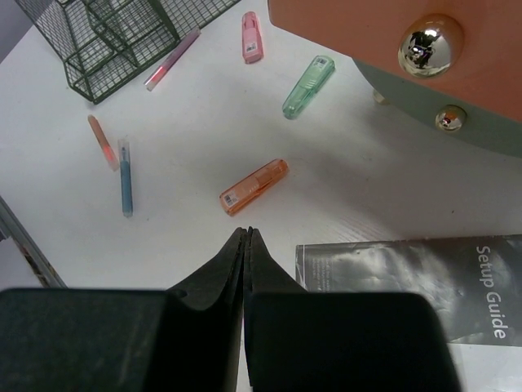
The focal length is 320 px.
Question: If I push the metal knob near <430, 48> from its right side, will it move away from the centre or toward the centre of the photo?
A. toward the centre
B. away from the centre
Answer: A. toward the centre

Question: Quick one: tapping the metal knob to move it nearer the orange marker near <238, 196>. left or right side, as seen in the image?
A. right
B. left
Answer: A. right

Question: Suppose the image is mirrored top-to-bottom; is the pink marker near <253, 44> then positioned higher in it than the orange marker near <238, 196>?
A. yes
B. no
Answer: B. no

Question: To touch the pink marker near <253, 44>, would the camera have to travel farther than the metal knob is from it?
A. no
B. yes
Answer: B. yes

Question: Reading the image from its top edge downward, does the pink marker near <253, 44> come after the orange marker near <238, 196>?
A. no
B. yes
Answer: A. no

